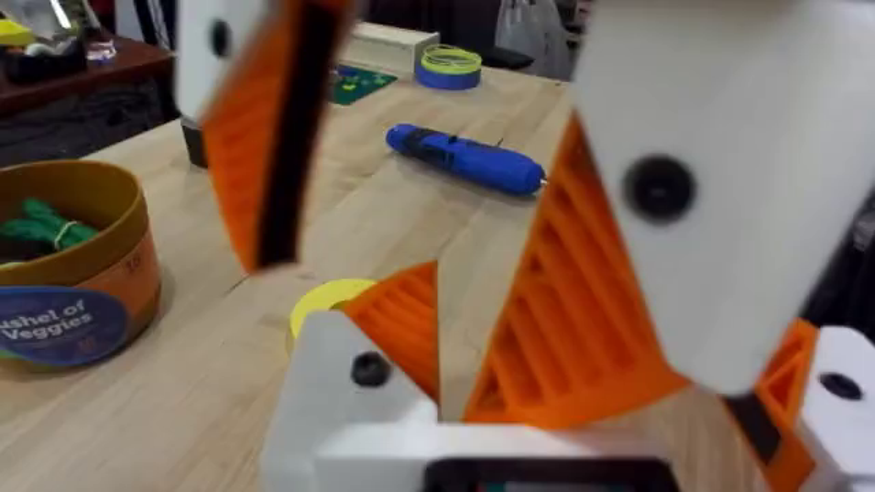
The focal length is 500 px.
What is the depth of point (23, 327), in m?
0.302
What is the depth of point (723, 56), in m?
0.076
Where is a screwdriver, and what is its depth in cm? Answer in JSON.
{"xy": [465, 156], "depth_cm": 57.2}
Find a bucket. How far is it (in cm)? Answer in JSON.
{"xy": [69, 267], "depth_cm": 29.7}
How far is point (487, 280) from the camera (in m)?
0.448
